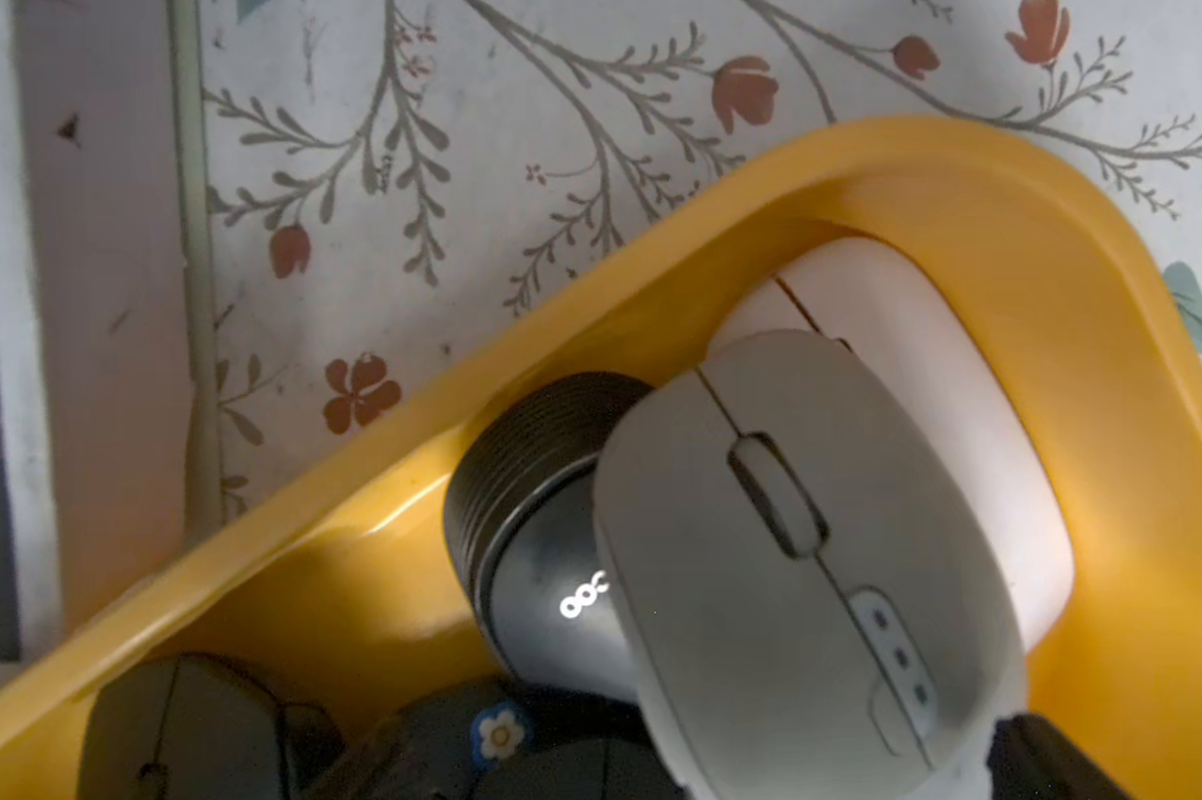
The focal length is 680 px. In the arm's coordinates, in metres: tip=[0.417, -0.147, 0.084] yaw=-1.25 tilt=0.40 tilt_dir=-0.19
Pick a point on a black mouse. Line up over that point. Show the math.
Black mouse: pixel (203, 752)
Spot straight below the gripper: (644, 553)
Offset right in the picture ≈ -0.082 m
Offset up in the picture ≈ -0.016 m
Picture right, in the arm's axes = (cos(yaw), sin(yaw)) = (cos(-1.25), sin(-1.25)) = (0.315, -0.949)
Picture up, in the arm's axes = (-sin(yaw), cos(yaw)) = (0.949, 0.315)
Move = offset right × picture right + offset up × picture up = -0.082 × (0.315, -0.949) + (-0.016) × (0.949, 0.315) = (-0.041, 0.073) m
Goal = tip + move = (0.417, -0.147) + (-0.041, 0.073) = (0.376, -0.074) m
Length of the move = √((-0.041)² + 0.073²) = 0.084 m
Already lined up (within 0.02 m)? 0.084 ≥ 0.02, so no
